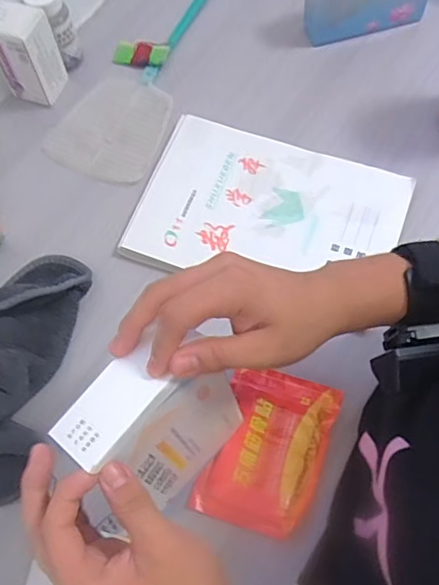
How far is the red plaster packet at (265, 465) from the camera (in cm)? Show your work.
Edges: (292, 375), (242, 528)
Actual span ≈ 13.8 cm
Apparent span = √((292 − 242)² + (528 − 375)²) = 161 px
Focal length ≈ 510 px
Distance = focal length × actual span / apparent span = 510 × 13.8 / 161 = 43.7 cm
